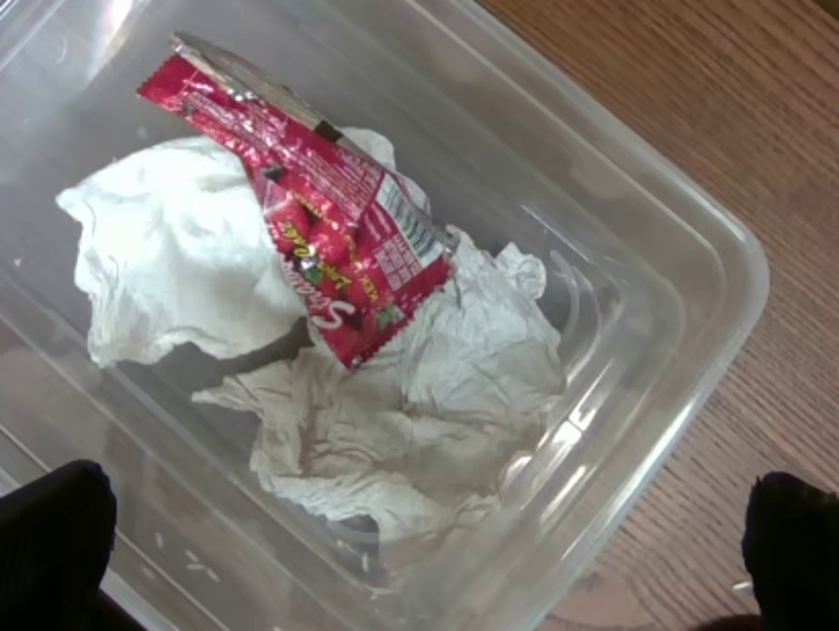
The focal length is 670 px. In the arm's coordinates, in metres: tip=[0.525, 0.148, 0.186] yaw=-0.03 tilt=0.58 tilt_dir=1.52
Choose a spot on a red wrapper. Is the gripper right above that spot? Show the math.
Red wrapper: at (359, 242)
Where the gripper would land: (421, 403)
Error right in the picture ≈ -0.024 m
Error up in the picture ≈ 0.060 m
Picture right, in the arm's axes = (cos(yaw), sin(yaw)) = (cos(-0.03), sin(-0.03)) = (1.000, -0.030)
Picture up, in the arm's axes = (-sin(yaw), cos(yaw)) = (0.030, 1.000)
Move = error right × picture right + error up × picture up = -0.024 × (1.000, -0.030) + 0.060 × (0.030, 1.000) = (-0.022, 0.061) m
New position = tip + move = (0.525, 0.148) + (-0.022, 0.061) = (0.503, 0.209) m
Distance to move = √((-0.022)² + 0.061²) = 0.065 m
Lined up (within 0.02 m)? 0.065 ≥ 0.02, so no
